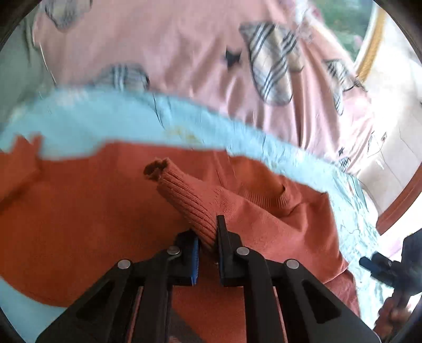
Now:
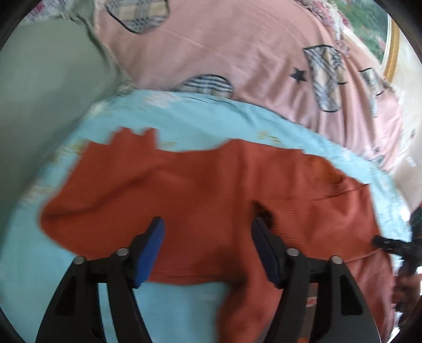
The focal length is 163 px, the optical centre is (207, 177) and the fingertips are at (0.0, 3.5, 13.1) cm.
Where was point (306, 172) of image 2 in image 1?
[227, 179]
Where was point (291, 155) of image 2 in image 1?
[206, 156]
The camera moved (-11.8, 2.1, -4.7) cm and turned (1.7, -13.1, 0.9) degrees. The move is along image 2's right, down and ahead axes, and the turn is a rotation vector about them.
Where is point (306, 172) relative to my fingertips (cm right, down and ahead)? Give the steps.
Same point in image 1: (227, 179)
Lens distortion: too large to triangulate
Depth by eye ~ 27.6 cm
Right of the camera ~ 19.2 cm
Down from the camera ~ -0.9 cm
Offset = (right, down, depth) - fingertips = (19.2, -0.9, 27.6) - (0.0, 3.5, 13.1) = (19.2, -4.4, 14.5) cm
Between the fingers? no
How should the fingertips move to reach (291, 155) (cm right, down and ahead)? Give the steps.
Same point in image 1: (206, 156)
Lens distortion: too large to triangulate
Depth by eye ~ 28.8 cm
Right of the camera ~ 16.5 cm
Down from the camera ~ -4.4 cm
Offset = (right, down, depth) - fingertips = (16.5, -4.4, 28.8) - (0.0, 3.5, 13.1) = (16.5, -7.9, 15.7) cm
Between the fingers? no
